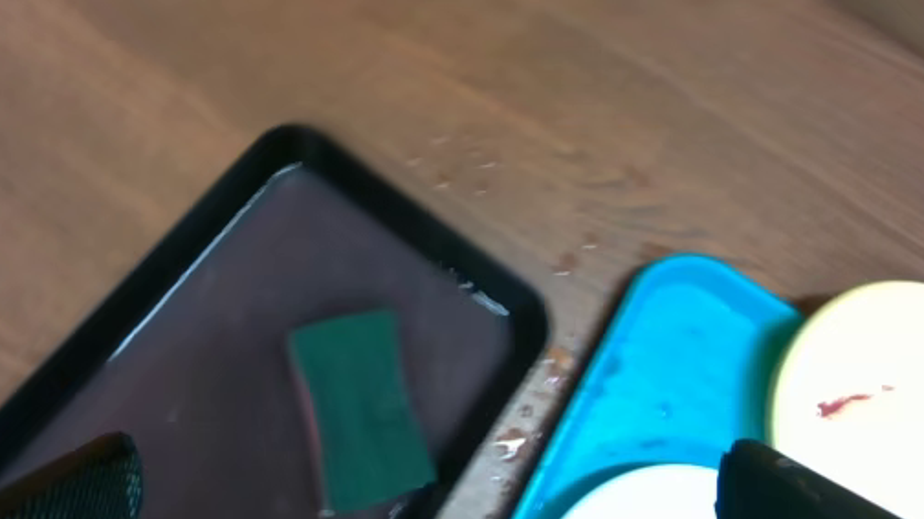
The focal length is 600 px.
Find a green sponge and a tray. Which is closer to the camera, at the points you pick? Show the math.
Green sponge: at (373, 455), depth ≈ 28.7 cm
Tray: at (303, 244), depth ≈ 34.0 cm
Depths: 28.7 < 34.0
Closer to the camera: green sponge
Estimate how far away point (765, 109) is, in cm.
43.1
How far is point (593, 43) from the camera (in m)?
0.422
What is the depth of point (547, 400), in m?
0.340
